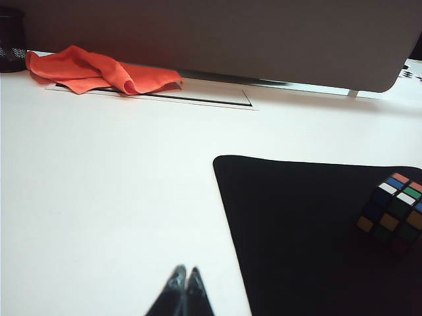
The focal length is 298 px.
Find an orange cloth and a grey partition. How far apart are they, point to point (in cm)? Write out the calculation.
Orange cloth: pixel (99, 70), depth ≈ 59.0 cm
Grey partition: pixel (231, 36), depth ≈ 65.5 cm
Offset in the image plane ≈ 27.8 cm
Depth offset = 65.5 - 59.0 = 6.5 cm
Straight-line distance = √(offset in the image plane² + depth offset²) = √(27.8² + 6.5²) = 28.5 cm
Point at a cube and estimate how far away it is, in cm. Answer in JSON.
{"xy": [393, 212], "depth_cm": 31.0}
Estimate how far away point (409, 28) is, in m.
0.700
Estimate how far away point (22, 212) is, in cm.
28.5
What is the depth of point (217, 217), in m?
0.324
